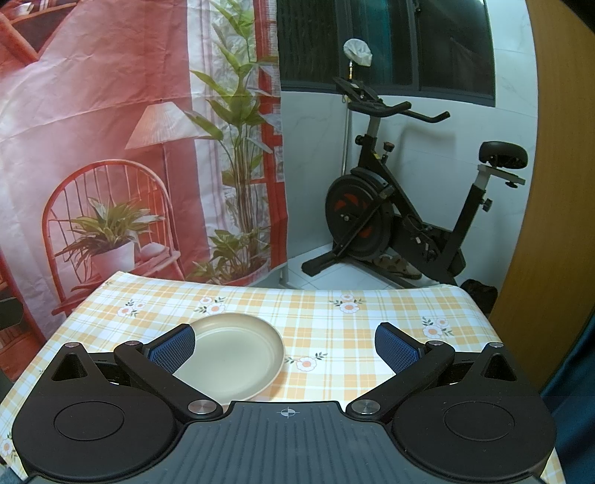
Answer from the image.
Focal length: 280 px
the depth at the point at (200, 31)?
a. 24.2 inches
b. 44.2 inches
a
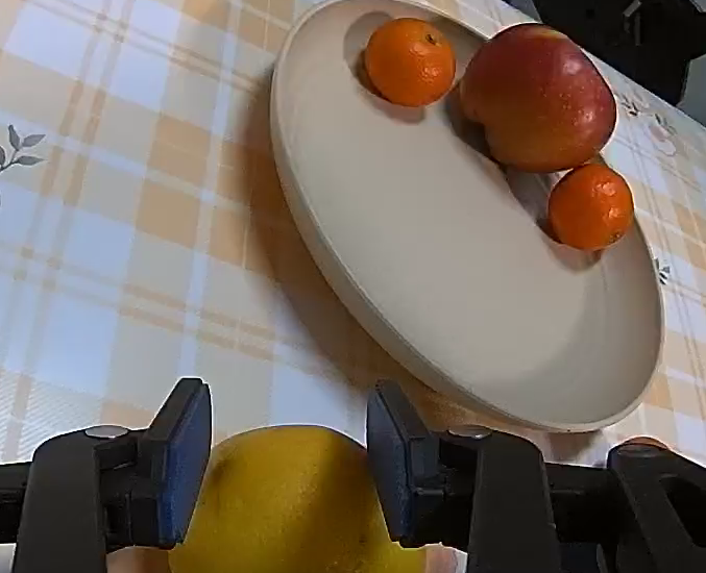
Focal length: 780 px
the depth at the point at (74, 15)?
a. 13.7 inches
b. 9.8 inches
b
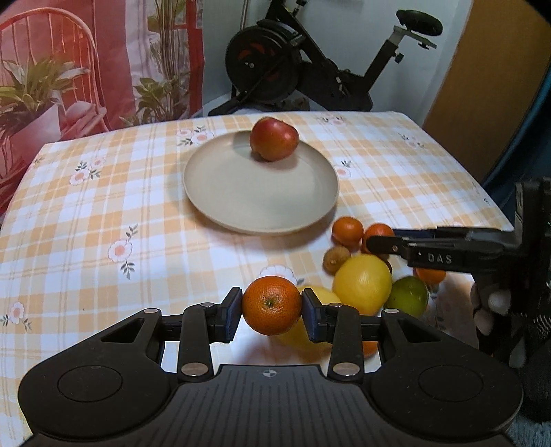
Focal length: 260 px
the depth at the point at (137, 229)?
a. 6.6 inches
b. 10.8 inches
b
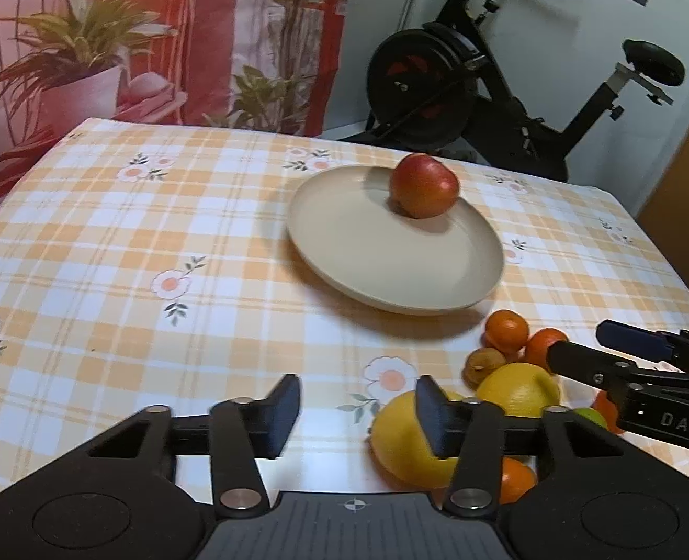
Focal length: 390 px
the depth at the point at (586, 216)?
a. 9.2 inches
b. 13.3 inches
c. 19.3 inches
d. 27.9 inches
c
